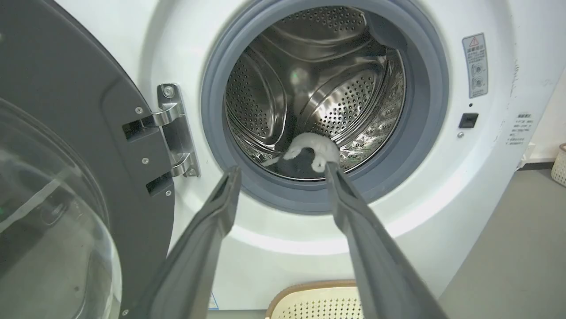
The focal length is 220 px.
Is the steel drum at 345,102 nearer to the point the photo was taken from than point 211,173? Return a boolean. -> False
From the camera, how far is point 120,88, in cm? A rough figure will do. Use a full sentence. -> In this image, the depth of point 120,88 is roughly 21cm.
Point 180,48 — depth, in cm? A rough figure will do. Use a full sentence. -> The camera is separated from point 180,48 by 26cm.
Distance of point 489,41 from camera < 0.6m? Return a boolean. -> True
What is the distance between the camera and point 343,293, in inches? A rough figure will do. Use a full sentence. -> The camera sees point 343,293 at a depth of 17in.
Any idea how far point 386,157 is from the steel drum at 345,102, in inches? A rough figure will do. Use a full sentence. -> The 3D distance between point 386,157 and the steel drum at 345,102 comes to 13in.
